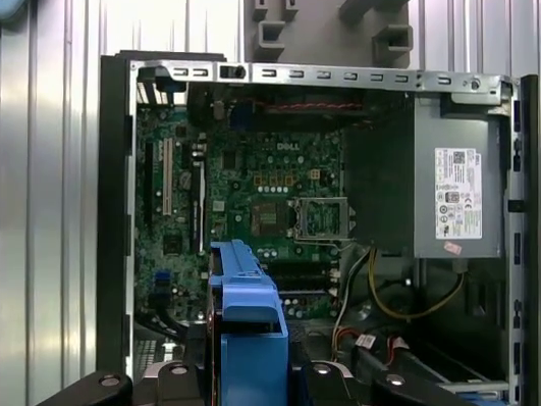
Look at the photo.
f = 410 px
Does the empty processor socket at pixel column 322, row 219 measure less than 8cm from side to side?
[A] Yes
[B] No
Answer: A
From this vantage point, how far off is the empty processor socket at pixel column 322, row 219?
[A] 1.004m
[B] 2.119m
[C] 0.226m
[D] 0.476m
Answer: D
